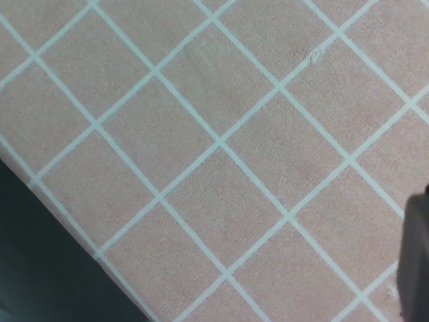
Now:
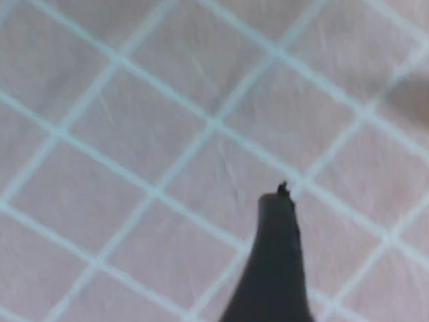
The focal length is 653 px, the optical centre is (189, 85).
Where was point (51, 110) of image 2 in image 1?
out of view
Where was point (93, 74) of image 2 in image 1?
out of view
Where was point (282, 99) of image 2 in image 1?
out of view
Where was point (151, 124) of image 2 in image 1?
out of view
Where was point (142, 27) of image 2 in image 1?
out of view
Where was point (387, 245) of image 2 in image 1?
out of view
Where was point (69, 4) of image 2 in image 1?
out of view
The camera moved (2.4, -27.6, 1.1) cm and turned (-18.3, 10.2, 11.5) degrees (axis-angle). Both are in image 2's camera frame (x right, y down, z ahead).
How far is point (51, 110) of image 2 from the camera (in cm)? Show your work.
In image 1: out of view, so can't triangulate
Depth by eye ≈ 26.5 cm
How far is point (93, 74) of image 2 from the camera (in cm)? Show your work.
In image 1: out of view, so can't triangulate
Depth by eye ≈ 26.4 cm
